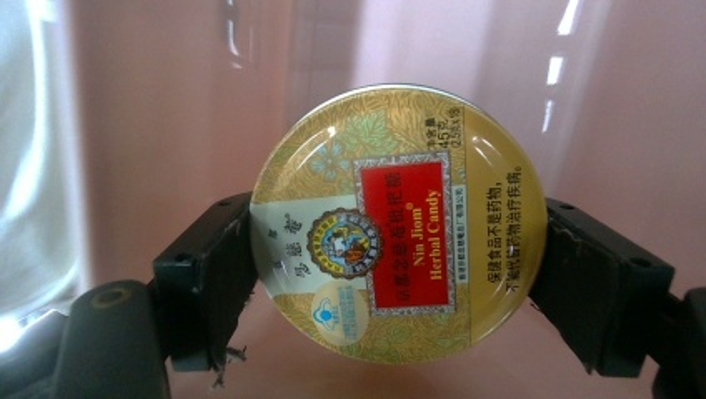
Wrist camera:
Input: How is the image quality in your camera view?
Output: The image is somewhat soft and grainy, with bright reflections on the shiny surface.
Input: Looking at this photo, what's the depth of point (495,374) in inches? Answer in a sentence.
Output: I'd estimate 9 inches.
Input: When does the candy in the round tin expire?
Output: I can't tell the expiry date from this photo.
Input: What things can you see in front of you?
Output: I can see a round gold tin with a red label, my black gripper fingers on either side of it, and a shiny pinkish surface behind it.
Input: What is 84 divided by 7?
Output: 12
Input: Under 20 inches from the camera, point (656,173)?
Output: yes
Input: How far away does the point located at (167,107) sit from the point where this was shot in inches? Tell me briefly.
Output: 8 inches or so.
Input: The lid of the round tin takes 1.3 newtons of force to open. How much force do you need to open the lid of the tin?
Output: 1.3 newtons
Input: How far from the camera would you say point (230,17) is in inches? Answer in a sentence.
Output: It's about 7 inches away.
